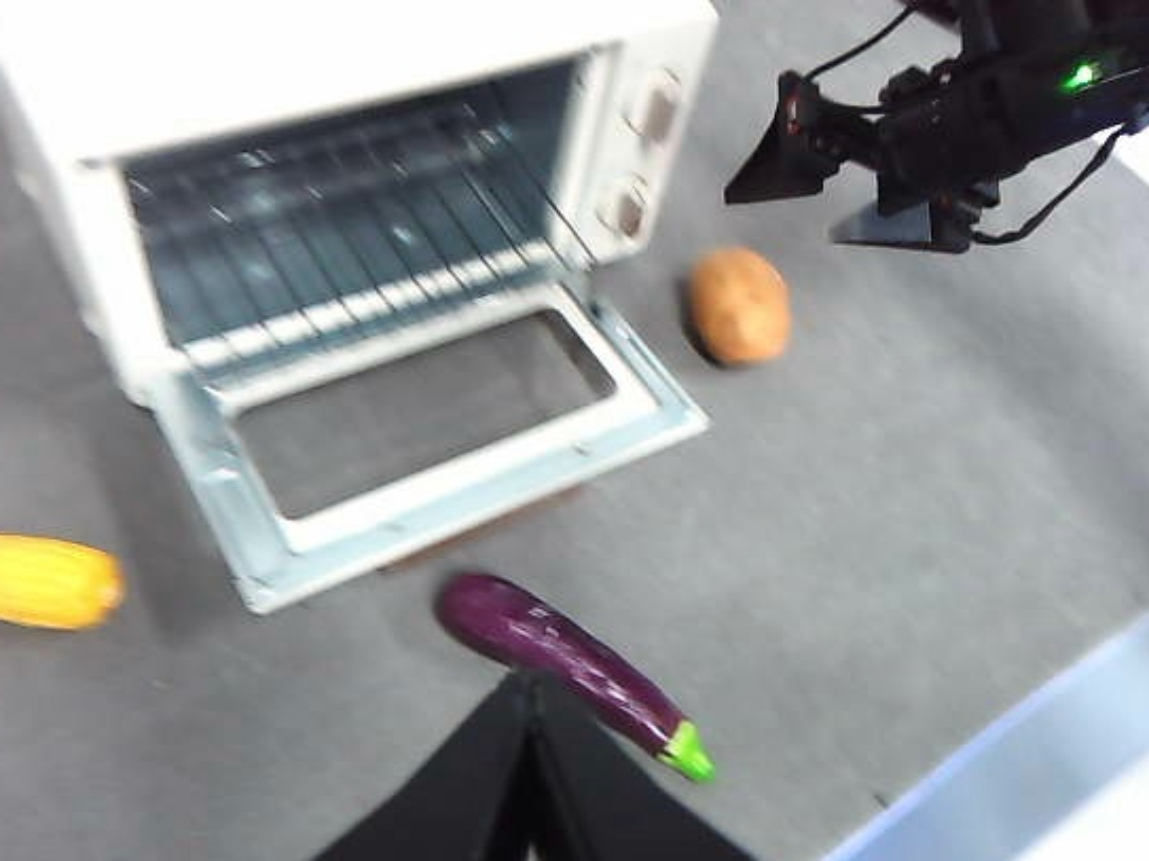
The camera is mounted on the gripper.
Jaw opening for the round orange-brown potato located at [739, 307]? About 0.067 meters across.
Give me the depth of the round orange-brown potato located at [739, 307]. The round orange-brown potato located at [739, 307] sits about 0.634 meters away.
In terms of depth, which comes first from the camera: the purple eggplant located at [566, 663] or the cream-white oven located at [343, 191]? The purple eggplant sits closer.
